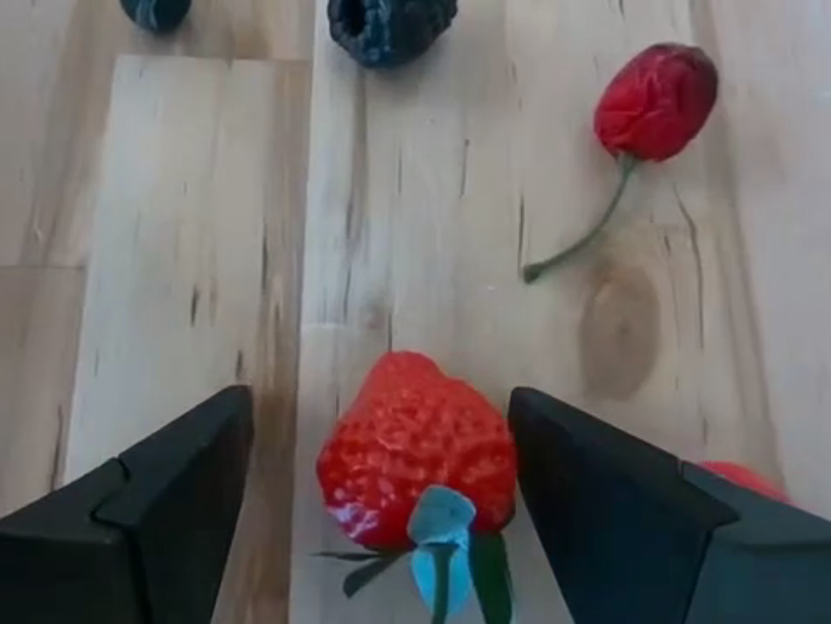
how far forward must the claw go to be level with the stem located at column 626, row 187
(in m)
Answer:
About 0.029m.
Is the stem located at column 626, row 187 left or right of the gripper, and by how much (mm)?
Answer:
My estimate is 53mm right.
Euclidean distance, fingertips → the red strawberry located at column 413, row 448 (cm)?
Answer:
I estimate 2.2cm.
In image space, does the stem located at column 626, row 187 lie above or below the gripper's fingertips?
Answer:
The stem located at column 626, row 187 appears above the gripper's fingertips in the image.
